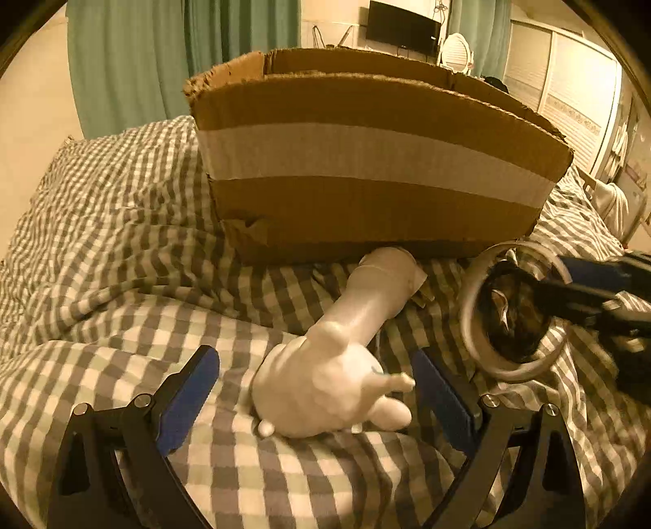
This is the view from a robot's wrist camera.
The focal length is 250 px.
**Question:** Give the pixel coordinates of a rumpled checked bedcover. Answer "none" if you can't see it.
**Answer:** column 121, row 243

**Question:** How far apart are the spot at column 206, row 193 and the spot at column 424, row 204 in real space, point to point? Tell me briefly.
**Answer:** Looks like 20.9 cm.

**Question:** Compute the depth of the spot at column 440, row 304 in camera coordinates. Tell me briefly.
**Answer:** Close to 17.3 cm.

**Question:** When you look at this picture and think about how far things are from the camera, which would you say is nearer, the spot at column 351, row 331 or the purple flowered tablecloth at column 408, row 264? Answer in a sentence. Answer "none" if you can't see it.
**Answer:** none

**Question:** Could you estimate how far the open cardboard box at column 366, row 162 is from the camera? Tell me briefly. Answer "none" if you can't see it.
**Answer:** 11.3 cm, roughly.

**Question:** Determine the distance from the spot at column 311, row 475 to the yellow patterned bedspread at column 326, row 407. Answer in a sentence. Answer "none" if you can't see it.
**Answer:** none

